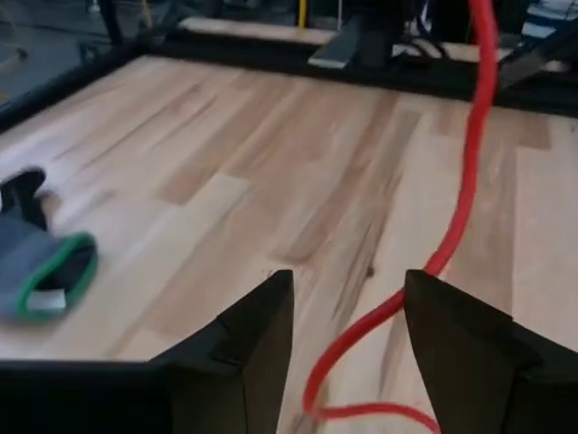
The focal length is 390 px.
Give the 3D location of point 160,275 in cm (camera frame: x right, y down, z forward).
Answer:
(-9.3, 4.3, 28.7)

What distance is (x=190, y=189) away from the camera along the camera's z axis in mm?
360

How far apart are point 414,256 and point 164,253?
7.46 inches

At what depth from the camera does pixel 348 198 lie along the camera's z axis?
0.339 meters

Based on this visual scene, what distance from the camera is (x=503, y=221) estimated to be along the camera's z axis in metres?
0.306

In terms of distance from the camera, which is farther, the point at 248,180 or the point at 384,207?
the point at 248,180

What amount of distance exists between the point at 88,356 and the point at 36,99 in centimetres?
39.1

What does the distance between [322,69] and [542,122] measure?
0.268 m

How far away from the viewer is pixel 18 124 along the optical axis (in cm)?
47.2

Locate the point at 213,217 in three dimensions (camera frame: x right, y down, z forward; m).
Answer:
(-0.063, 0.001, 0.330)

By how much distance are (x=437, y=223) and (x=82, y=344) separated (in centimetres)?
26.8

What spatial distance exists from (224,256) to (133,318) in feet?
0.248

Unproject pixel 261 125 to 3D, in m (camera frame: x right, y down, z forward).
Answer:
(-0.030, -0.101, 0.438)

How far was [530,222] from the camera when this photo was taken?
304mm

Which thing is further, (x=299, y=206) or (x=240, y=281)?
(x=299, y=206)

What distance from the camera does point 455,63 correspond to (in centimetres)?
47.9

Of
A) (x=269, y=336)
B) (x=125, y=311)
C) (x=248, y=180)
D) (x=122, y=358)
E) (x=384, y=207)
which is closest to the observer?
(x=269, y=336)

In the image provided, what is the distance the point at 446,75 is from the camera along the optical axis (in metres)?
0.463

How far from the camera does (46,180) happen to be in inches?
15.13

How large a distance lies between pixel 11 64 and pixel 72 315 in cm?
351.0

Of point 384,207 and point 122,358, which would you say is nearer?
point 122,358

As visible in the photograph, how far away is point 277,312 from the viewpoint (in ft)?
0.258

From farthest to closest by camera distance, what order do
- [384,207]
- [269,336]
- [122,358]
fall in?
[384,207], [122,358], [269,336]
